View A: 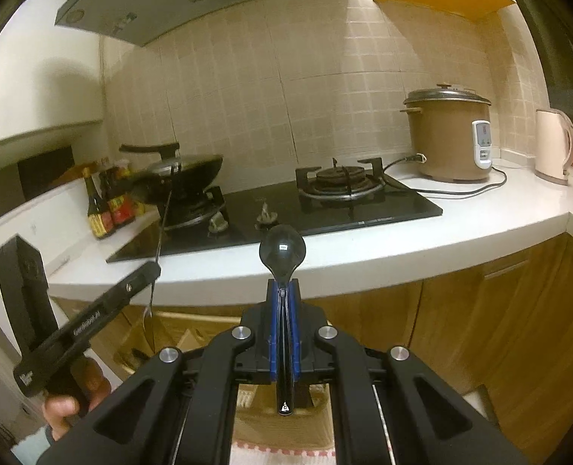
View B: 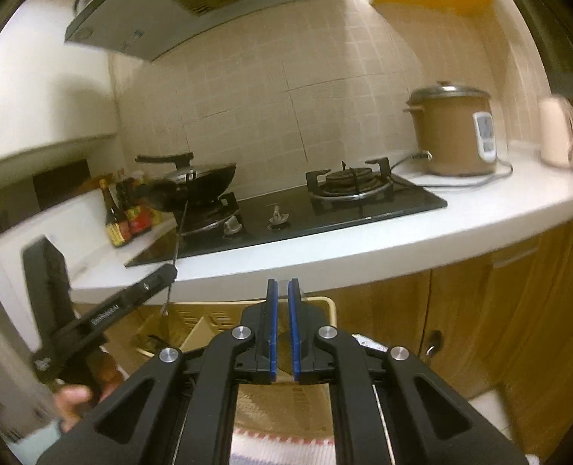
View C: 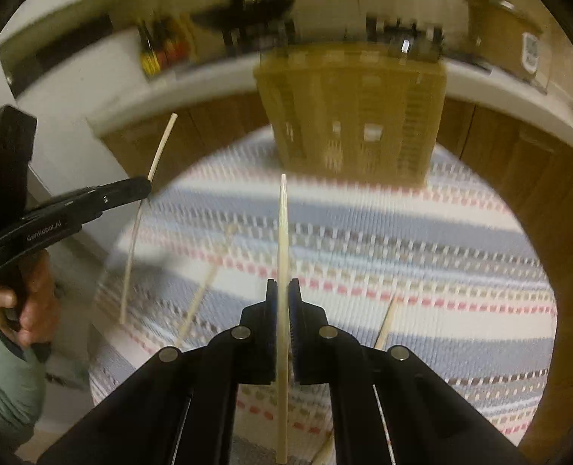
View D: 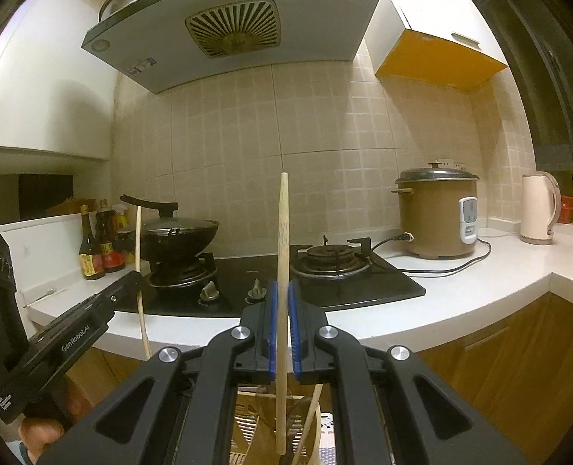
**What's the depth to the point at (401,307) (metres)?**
0.33 m

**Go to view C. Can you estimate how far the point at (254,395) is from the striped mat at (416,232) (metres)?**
0.21 m

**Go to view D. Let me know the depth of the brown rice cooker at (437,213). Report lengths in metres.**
0.50 m

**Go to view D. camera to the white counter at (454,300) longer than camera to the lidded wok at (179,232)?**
No

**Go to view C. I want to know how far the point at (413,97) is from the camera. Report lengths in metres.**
0.14 m

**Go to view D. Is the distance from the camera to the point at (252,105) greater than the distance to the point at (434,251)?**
Yes

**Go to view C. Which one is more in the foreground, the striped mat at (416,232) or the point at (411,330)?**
The point at (411,330)

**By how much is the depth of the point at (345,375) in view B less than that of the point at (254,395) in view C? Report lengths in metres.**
0.09 m

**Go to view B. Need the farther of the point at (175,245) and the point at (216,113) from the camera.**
The point at (216,113)

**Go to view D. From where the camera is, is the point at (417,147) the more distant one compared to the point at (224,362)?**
Yes

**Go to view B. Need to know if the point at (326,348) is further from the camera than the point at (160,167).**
No

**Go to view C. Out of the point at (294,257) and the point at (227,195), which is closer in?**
The point at (294,257)

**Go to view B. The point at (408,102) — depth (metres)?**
0.52 m

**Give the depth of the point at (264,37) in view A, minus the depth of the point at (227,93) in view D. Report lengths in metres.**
-0.18 m

